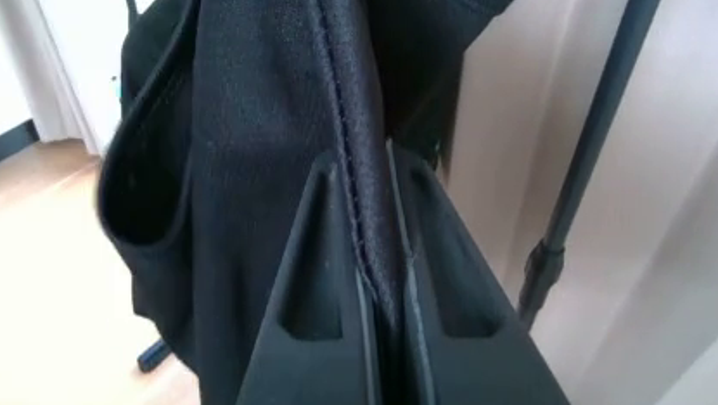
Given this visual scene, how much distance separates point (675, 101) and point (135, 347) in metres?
1.256

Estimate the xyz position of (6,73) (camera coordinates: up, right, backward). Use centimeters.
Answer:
(43.1, -117.9, -177.9)

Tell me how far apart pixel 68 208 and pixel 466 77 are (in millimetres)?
1383

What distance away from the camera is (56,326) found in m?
1.402

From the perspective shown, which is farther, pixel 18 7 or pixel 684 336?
pixel 18 7

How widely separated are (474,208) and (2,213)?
1484 millimetres

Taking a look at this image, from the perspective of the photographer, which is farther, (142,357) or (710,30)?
(142,357)

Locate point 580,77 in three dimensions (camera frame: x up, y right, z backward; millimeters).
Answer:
(163, 287, -732)

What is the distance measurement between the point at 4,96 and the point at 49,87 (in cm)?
16.6

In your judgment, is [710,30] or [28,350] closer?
[710,30]

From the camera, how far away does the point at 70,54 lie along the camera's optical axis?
149.6 centimetres

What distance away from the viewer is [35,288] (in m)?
1.481

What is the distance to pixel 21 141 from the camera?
1888 mm

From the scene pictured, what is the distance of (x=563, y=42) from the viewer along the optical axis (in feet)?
2.373

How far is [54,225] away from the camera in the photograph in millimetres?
1641

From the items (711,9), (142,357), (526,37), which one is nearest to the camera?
(711,9)

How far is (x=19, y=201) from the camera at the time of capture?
5.604ft

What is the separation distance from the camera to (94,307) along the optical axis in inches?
56.86

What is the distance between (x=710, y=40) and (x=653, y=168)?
18.2cm

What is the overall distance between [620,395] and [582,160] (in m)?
0.653

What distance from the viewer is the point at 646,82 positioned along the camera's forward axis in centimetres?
67.1

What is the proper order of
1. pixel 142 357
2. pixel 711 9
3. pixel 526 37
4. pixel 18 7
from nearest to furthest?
1. pixel 711 9
2. pixel 526 37
3. pixel 142 357
4. pixel 18 7

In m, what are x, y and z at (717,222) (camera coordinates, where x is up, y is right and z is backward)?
(-0.025, 0.459, -0.734)
